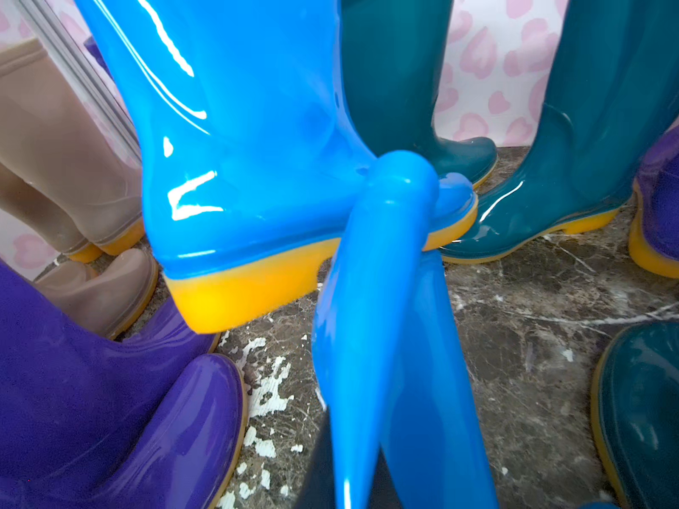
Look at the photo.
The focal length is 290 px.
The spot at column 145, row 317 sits 409 millimetres from the camera.
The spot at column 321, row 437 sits 76 millimetres from the camera.
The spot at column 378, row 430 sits 71 millimetres from the camera.
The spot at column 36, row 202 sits 427 millimetres from the camera.
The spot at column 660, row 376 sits 207 millimetres from the camera.
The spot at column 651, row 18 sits 188 millimetres from the camera.
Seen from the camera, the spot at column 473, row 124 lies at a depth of 508 millimetres.
